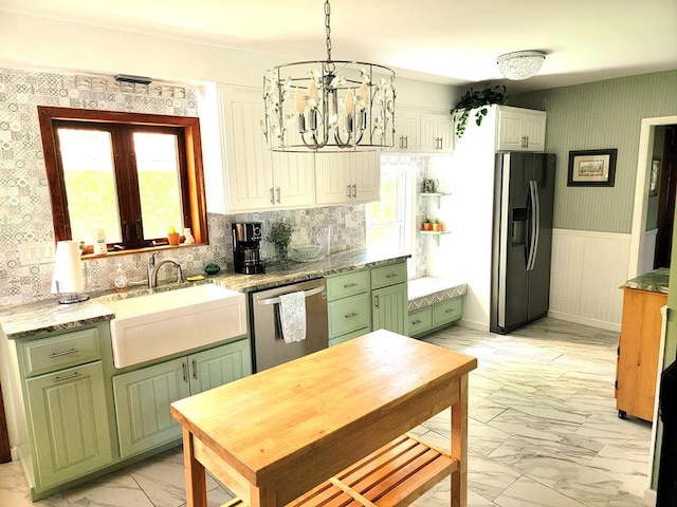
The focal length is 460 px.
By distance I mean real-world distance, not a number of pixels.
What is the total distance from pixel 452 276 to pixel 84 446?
3.74 m

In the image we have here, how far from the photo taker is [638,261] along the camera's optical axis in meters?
4.52

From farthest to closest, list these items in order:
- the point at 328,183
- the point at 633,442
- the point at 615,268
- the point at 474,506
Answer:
the point at 615,268, the point at 328,183, the point at 633,442, the point at 474,506

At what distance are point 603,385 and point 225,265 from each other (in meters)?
3.04

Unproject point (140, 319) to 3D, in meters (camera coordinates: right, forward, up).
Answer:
(-1.09, 2.55, -0.36)

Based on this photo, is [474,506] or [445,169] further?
[445,169]

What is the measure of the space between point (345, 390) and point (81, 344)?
4.81 ft

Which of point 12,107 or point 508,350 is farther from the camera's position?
point 508,350

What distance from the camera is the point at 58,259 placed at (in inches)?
103

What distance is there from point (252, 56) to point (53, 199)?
1.59 meters

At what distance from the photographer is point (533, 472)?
8.43 ft

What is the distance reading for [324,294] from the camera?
341 centimetres

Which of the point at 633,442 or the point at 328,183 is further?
the point at 328,183

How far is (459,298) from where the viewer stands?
16.1 ft

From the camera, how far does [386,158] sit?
468 centimetres

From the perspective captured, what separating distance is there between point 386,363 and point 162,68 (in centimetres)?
221

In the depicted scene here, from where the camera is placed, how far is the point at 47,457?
2338mm

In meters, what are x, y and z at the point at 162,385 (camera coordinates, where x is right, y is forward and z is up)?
(-1.03, 2.70, -0.77)

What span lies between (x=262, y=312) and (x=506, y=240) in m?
2.62

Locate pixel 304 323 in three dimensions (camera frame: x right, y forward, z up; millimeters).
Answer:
(-242, 3264, -495)

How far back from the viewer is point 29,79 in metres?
2.64

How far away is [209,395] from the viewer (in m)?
1.82

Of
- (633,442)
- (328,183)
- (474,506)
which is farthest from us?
(328,183)
